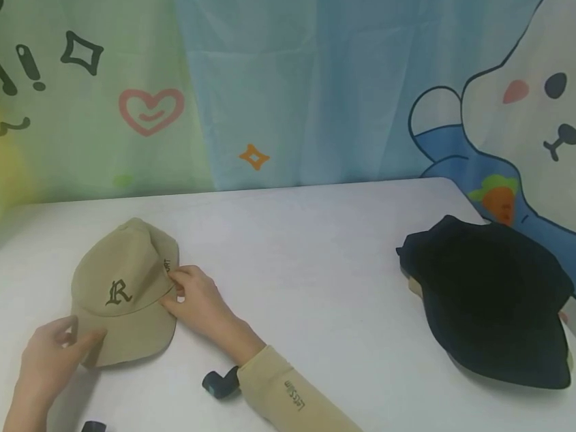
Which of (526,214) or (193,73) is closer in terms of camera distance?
(193,73)

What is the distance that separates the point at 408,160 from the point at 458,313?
14.57 inches

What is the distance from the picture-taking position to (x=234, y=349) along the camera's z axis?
0.448 meters

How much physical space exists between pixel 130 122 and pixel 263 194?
0.318 metres

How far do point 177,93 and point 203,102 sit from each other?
0.177 ft

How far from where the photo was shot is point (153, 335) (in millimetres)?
487

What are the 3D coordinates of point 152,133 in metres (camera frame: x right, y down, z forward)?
(-0.262, -0.180, 0.615)

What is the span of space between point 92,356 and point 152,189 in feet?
1.296

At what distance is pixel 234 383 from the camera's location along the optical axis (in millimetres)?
449

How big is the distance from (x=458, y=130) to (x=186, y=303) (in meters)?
0.605

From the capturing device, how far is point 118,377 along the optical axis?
1.501 feet

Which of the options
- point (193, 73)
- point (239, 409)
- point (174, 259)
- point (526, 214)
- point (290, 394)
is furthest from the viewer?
point (526, 214)

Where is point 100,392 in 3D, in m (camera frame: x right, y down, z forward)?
(-0.261, 0.275, 0.444)

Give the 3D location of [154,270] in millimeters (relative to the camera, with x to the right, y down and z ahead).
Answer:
(-220, 101, 531)

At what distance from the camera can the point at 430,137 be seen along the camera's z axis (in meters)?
0.728

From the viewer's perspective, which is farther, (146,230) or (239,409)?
(146,230)

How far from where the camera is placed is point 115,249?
518 millimetres

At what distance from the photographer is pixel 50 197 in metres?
0.657

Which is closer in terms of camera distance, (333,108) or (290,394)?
(290,394)

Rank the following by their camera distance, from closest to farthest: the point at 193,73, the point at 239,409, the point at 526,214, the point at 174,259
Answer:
the point at 239,409 → the point at 193,73 → the point at 174,259 → the point at 526,214

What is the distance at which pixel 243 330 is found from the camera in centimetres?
45.6

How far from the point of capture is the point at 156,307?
0.510 meters

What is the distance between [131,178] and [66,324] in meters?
0.353
